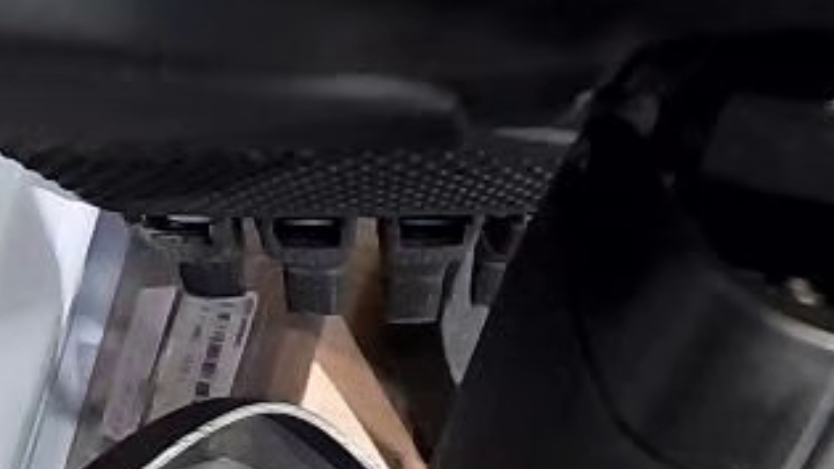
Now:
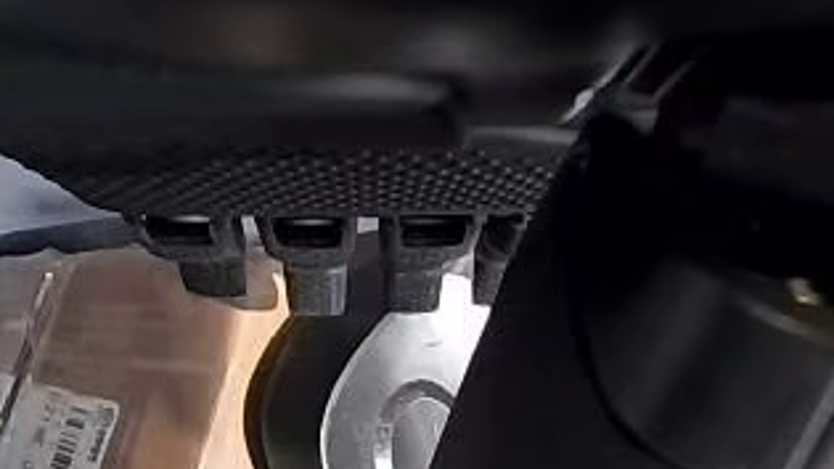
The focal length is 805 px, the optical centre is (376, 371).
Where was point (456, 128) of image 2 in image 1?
on the gripper
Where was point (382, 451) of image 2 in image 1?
hidden
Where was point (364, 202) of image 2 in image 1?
on the gripper
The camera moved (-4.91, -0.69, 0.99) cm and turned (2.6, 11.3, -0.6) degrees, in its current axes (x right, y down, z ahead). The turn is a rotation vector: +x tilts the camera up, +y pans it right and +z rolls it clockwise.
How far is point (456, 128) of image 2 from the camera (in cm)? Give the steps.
Match in image 1: it moves with the camera, so can't triangulate
Depth by eye: about 6.3 cm
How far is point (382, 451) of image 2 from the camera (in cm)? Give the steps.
Match in image 1: hidden, so can't triangulate
Depth by eye: about 26.8 cm
